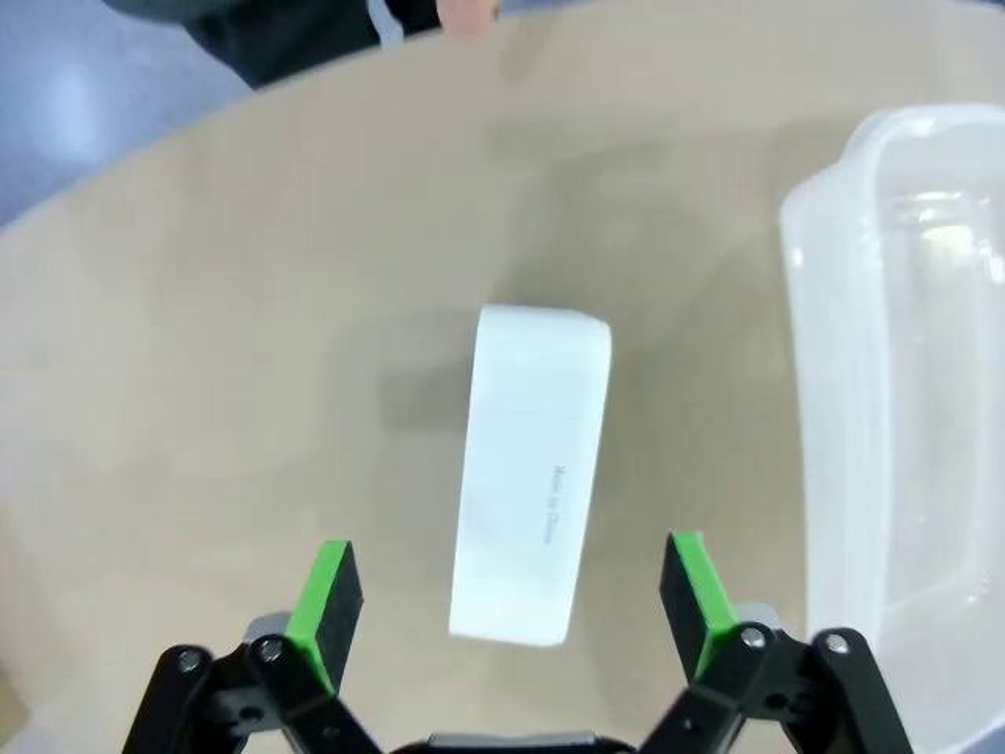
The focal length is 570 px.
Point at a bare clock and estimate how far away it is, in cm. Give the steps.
Position in the image: (533, 473)
Opposite edges: (463, 468), (593, 482)
Span in pixels = √((593 − 463)² + (482 − 468)²) = 131 px
True span ≈ 4.6 cm
Depth = focal length × true span / span in pixels = 570 × 4.6 / 131 = 20.0 cm
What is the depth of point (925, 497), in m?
0.278
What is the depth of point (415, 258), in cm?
25.5
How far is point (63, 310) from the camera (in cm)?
25.8
